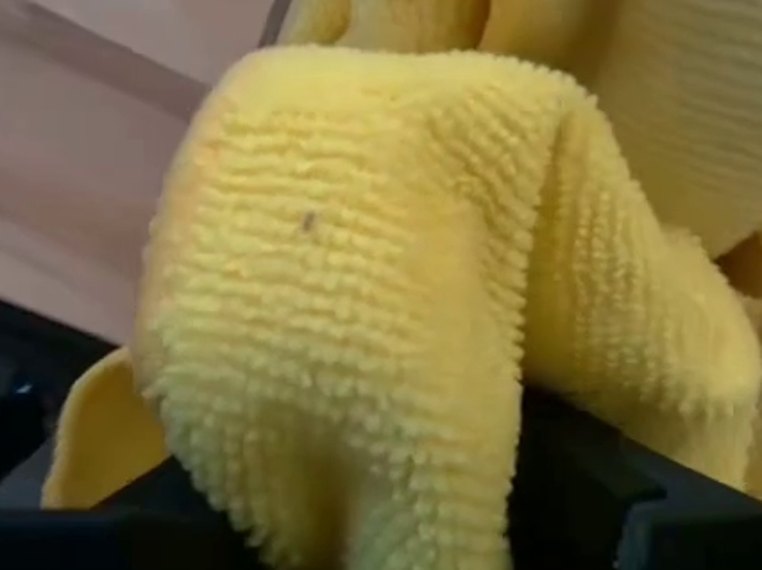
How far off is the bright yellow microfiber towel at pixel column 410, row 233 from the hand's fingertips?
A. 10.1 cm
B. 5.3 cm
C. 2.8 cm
B.
